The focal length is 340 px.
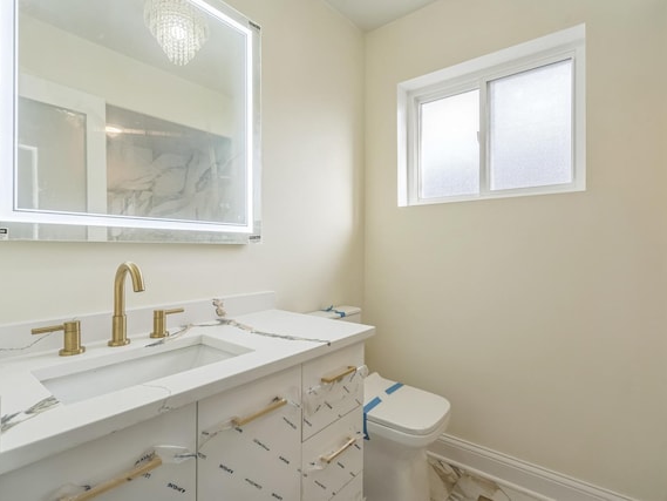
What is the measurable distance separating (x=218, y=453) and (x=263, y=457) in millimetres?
132

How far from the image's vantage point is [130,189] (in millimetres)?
1132

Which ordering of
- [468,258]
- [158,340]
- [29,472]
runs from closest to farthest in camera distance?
[29,472] → [158,340] → [468,258]

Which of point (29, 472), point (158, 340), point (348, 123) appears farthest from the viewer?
point (348, 123)

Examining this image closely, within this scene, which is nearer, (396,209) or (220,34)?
(220,34)

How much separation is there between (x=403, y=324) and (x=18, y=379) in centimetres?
161

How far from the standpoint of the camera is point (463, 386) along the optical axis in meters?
1.72

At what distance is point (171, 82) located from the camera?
125 centimetres

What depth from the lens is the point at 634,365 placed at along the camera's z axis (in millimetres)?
1279

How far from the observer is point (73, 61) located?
3.36 feet

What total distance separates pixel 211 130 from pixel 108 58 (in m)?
0.37

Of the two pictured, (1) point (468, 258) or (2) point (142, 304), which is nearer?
(2) point (142, 304)

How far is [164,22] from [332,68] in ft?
2.99

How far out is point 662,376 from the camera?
48.3 inches

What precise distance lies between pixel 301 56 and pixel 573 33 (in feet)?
4.10

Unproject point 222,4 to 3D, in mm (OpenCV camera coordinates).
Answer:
(-437, -974, 1357)

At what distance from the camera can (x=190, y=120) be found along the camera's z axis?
4.24 ft

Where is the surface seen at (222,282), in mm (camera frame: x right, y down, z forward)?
(-449, 128, 1393)

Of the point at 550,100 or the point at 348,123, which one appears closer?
the point at 550,100

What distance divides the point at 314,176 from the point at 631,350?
5.19ft

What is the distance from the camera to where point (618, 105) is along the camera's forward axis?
1.31m

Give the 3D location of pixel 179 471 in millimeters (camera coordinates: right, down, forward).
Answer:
(-308, 444, 696)

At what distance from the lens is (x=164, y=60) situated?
1.23 metres
